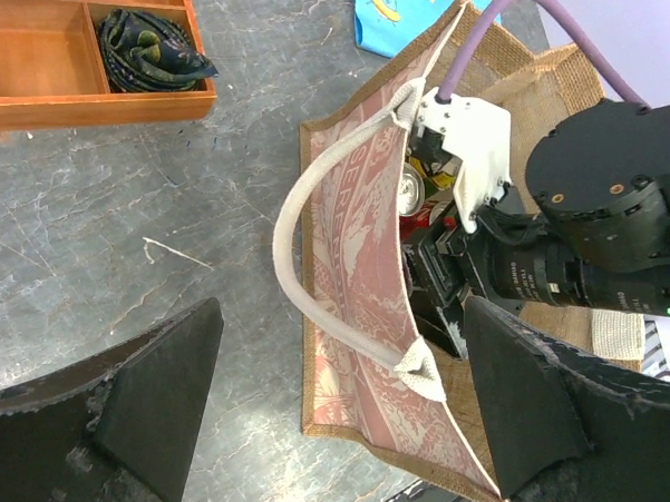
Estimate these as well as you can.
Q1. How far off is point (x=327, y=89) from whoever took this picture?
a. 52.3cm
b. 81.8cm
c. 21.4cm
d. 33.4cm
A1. a.

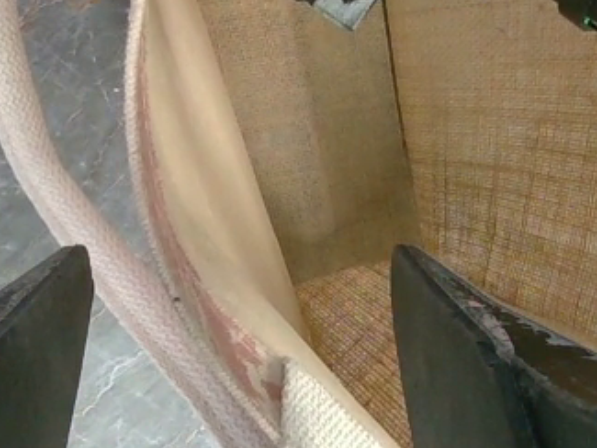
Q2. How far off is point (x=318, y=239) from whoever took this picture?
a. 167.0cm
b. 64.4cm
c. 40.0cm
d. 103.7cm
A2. c.

